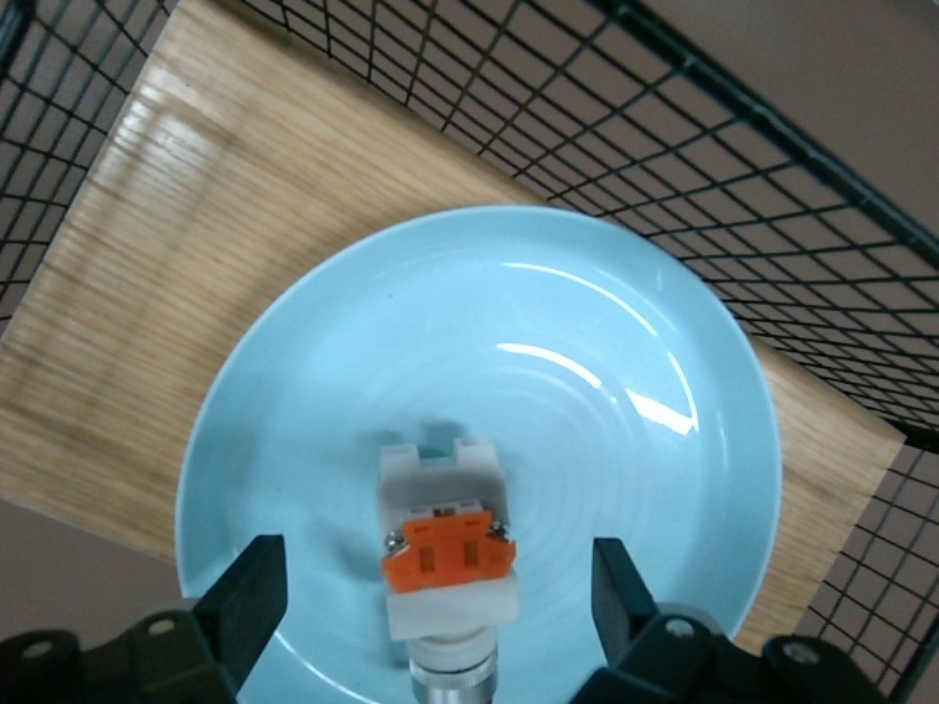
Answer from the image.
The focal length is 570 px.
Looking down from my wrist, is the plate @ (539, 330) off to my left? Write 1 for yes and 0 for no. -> 0
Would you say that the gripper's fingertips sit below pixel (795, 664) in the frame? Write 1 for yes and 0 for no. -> 0
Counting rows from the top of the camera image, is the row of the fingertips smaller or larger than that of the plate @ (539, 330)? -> larger
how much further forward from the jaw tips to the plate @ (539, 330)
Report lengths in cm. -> 1.9
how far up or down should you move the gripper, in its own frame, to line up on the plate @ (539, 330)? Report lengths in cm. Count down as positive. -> -6.9
